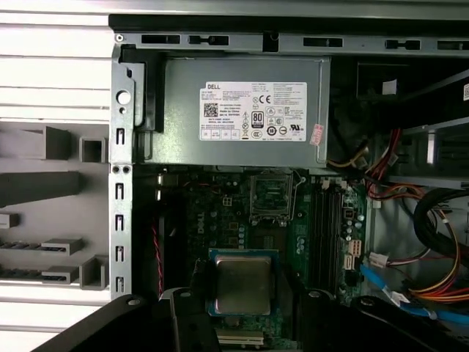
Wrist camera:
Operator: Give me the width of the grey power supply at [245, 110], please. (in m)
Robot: about 0.078 meters
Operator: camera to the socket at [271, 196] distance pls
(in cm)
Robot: about 35.4 centimeters
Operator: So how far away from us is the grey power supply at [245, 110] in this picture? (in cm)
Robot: about 21.1 centimeters
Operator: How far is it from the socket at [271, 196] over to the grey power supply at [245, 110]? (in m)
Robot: about 0.164 meters
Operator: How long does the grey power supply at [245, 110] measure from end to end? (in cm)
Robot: about 11.8 centimeters
